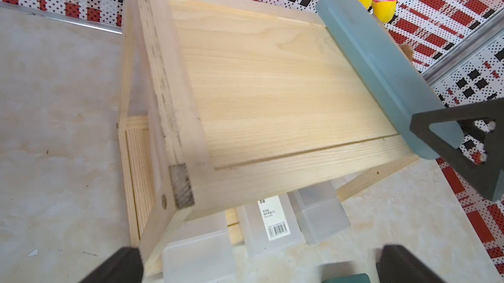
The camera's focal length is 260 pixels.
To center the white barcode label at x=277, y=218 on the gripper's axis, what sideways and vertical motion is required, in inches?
right 1 inch; down 7 inches

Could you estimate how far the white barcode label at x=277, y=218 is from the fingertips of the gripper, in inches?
about 10 inches

